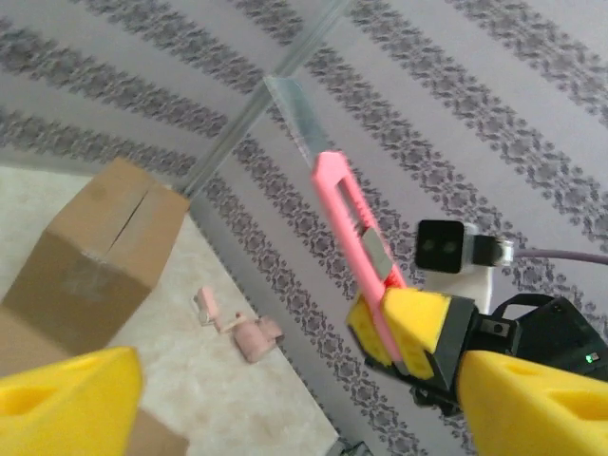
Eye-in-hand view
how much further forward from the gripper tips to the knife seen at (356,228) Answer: 0.115 m
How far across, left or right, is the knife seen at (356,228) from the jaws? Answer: right: 0.030 m
